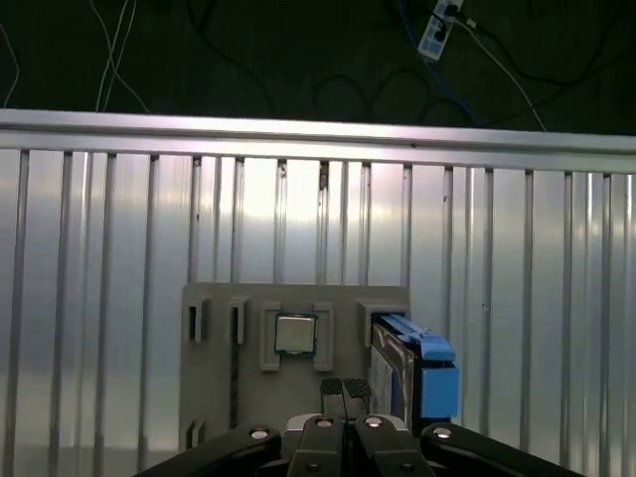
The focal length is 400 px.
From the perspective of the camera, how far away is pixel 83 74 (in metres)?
1.205

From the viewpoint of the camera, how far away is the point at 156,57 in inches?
47.58

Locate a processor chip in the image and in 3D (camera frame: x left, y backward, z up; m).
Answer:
[296, 334], at (0.017, -0.347, -0.079)

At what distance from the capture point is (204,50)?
1.210m

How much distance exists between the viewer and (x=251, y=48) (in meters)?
1.213

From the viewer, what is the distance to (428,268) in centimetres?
37.5

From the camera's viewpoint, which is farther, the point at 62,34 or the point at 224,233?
the point at 62,34

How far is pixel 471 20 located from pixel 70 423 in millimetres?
1431

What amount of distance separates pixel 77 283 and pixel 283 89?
999mm

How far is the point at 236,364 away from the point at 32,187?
252 millimetres

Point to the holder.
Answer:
(214,397)

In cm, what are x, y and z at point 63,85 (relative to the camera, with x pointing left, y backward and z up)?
(78.3, -120.3, 49.0)

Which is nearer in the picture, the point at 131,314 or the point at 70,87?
the point at 131,314

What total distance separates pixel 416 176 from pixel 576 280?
0.187 meters

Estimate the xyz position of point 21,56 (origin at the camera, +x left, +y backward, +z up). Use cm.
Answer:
(91.3, -120.6, 58.3)

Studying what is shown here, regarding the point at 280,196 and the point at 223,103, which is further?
the point at 223,103

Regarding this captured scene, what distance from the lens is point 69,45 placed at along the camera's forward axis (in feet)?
3.965

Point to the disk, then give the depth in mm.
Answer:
[396,370], 247 mm

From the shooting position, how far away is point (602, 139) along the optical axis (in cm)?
38.1

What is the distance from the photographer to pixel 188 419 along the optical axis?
0.354 meters
